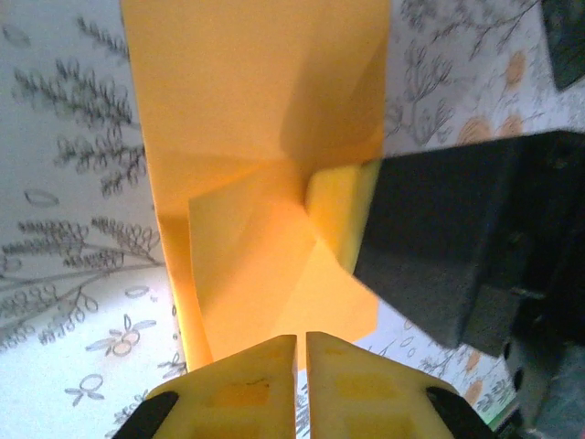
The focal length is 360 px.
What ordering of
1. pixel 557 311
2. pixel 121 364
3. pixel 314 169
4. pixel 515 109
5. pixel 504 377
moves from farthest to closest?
pixel 504 377 → pixel 515 109 → pixel 314 169 → pixel 121 364 → pixel 557 311

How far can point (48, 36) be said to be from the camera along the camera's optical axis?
82mm

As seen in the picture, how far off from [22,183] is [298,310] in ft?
0.340

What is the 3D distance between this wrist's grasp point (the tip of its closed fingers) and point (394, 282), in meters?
0.032

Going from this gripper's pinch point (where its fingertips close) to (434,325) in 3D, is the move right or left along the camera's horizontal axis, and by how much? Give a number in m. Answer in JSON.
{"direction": "right", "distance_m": 0.037}

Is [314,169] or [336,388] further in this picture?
[314,169]

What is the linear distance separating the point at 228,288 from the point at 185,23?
8.4 cm

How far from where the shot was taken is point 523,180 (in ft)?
0.300

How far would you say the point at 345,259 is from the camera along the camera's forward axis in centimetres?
10.8

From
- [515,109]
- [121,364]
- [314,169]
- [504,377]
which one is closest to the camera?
[121,364]

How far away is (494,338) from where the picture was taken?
9.8 cm

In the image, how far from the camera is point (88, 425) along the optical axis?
0.360 feet

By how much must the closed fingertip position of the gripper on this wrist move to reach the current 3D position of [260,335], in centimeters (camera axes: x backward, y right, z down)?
(-4.6, -1.6, 1.1)

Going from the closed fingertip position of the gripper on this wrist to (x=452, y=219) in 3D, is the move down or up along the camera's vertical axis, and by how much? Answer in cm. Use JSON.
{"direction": "up", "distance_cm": 3.4}

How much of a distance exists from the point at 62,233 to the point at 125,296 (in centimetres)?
2.6

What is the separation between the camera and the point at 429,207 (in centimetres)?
9.5

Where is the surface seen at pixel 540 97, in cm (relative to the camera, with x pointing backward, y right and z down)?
(-23.0, 16.0, -8.0)

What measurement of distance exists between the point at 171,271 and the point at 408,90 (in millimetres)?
123

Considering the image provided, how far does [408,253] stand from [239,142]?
0.063m

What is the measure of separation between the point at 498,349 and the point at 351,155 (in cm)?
8.5

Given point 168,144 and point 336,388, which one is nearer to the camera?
point 336,388

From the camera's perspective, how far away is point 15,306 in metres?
0.091

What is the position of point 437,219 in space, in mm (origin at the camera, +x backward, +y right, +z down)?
(-94, 38, 0)

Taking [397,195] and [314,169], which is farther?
[314,169]

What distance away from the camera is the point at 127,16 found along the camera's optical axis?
0.090m

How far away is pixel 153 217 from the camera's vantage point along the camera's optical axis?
0.106m

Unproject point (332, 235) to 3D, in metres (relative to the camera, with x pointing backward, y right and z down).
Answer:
(-0.115, 0.012, 0.005)
